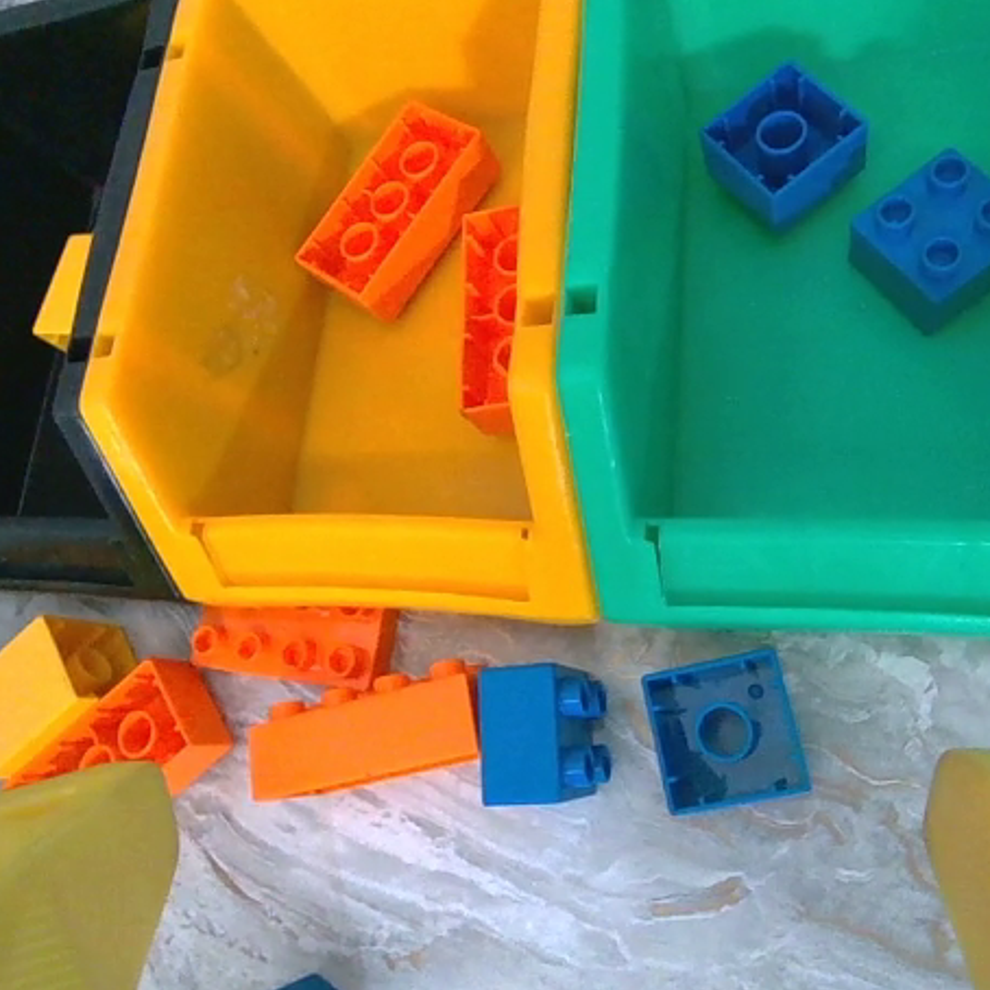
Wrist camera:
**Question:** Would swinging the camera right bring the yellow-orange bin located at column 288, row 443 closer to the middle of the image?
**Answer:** no

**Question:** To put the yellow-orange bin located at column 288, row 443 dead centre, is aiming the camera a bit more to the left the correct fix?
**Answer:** yes

